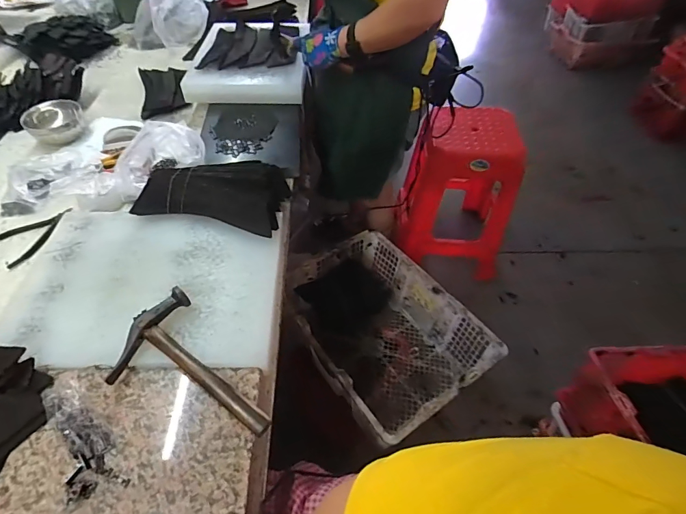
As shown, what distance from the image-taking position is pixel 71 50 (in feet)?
3.61

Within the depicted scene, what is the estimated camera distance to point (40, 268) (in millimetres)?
621

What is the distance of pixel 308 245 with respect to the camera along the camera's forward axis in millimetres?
1625

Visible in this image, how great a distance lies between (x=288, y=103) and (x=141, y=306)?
0.62m

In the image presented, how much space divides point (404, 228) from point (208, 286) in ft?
3.34

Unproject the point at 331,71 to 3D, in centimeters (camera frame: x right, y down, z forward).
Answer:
(-2.7, -41.9, 88.5)

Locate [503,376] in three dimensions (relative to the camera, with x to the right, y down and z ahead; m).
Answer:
(0.546, 0.409, 1.365)

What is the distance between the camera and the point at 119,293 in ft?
1.94

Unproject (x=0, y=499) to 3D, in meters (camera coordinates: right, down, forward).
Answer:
(-0.387, 0.275, 0.424)

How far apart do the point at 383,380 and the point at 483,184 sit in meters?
0.98

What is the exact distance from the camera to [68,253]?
63.9 centimetres

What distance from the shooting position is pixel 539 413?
1249mm

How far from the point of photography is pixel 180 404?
1.629ft

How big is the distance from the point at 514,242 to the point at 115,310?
157.8 cm

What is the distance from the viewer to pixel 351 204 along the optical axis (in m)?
1.60

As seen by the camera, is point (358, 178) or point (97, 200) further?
point (358, 178)

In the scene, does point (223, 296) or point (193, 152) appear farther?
point (193, 152)

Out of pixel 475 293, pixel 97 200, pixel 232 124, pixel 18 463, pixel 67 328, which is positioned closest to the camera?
pixel 18 463

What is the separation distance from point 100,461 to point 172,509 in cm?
10.8

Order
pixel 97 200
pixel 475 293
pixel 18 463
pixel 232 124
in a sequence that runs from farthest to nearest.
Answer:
pixel 475 293 → pixel 232 124 → pixel 97 200 → pixel 18 463

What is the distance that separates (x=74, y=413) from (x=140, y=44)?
1196 millimetres

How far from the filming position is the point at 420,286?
1.03 meters

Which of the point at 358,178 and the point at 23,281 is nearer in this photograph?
the point at 23,281
